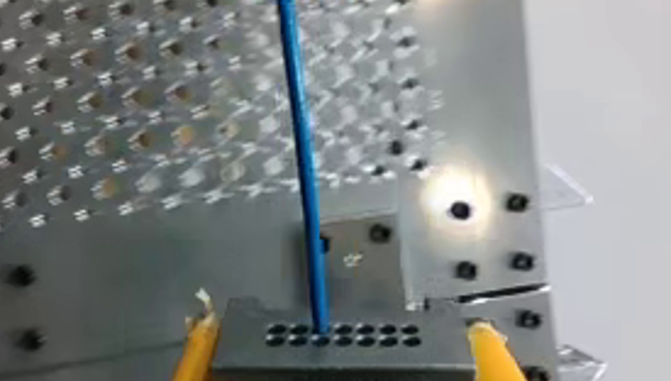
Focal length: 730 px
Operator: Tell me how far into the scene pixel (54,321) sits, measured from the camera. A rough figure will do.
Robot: Approximately 34 centimetres.
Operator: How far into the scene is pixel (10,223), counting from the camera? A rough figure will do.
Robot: Around 34 centimetres.
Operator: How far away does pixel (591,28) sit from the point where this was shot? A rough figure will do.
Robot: 40 centimetres or so.
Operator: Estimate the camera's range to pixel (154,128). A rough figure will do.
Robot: Depth: 35 centimetres.
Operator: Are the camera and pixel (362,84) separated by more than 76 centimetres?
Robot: No.
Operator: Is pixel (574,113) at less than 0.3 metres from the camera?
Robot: No.
